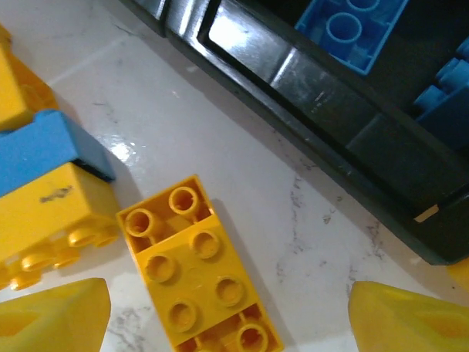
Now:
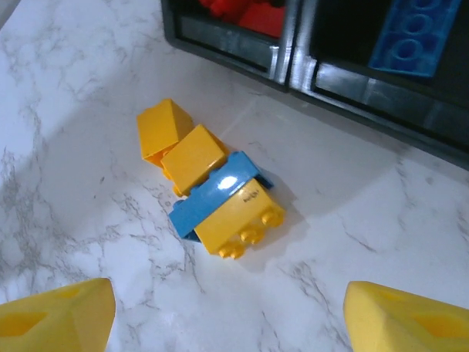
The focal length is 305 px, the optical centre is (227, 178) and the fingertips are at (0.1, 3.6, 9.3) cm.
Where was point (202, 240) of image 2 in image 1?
out of view
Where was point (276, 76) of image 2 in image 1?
[150, 1]
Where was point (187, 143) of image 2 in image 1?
out of view
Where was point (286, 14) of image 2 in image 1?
out of view
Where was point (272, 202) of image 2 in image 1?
[94, 210]
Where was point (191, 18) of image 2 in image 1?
out of view
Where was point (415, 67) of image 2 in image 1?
[348, 56]
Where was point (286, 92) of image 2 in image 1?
[163, 35]
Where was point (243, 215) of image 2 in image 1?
[34, 225]
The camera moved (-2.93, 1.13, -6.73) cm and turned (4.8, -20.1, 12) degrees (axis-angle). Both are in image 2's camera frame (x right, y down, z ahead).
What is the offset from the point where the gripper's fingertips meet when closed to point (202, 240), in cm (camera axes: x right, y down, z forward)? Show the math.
Same point in image 1: out of view, so can't triangulate
Estimated depth ≈ 17.9 cm
Right of the camera = (x − centre x) × depth / focal length = (202 − 227) × 17.9 / 305 = -1.5 cm
Down from the camera = (y − centre y) × depth / focal length = (240 − 178) × 17.9 / 305 = 3.6 cm
From the fingertips = (right, down, depth) − fingertips = (-1.5, 3.6, 17.9) − (0.1, 3.6, 9.3) = (-1.6, 0.0, 8.6) cm
Would closing now pinch that exact spot? no
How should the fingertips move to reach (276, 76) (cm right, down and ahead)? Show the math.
Same point in image 1: (150, 1)
Lens distortion: small
Without the rotation = (150, 1) rotated by (-4.8, 20.1, -12) degrees = (229, 47)
Shift in x = 229 − 276 = -47 px
Pixels from centre = 229 − 227 = 2 px
Depth = (focal length × move right − pixels from centre × move ahead) / shift = (305 × (-2.93) − 2 × (-6.73)) / (-47) = (-893.65 − (-13.46)) / (-47) = -880.19 / (-47) = 18.7 cm
Right of the camera = (x − centre x) × depth / focal length = (276 − 227) × 18.7 / 305 = 3.0 cm
Down from the camera = (y − centre y) × depth / focal length = (76 − 178) × 18.7 / 305 = -6.3 cm
From the fingertips = (right, down, depth) − fingertips = (3.0, -6.3, 18.7) − (0.1, 3.6, 9.3) = (2.9, -9.9, 9.4) cm
Would closing now pinch that exact spot? no
